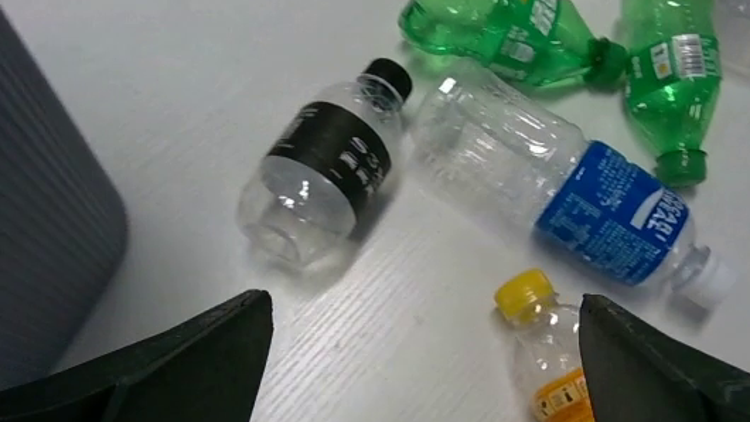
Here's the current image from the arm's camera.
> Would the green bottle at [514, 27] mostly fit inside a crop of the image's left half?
no
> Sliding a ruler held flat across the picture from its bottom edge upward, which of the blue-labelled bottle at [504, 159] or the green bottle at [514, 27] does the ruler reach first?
the blue-labelled bottle
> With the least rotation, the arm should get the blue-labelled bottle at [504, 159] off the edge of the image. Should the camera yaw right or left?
left
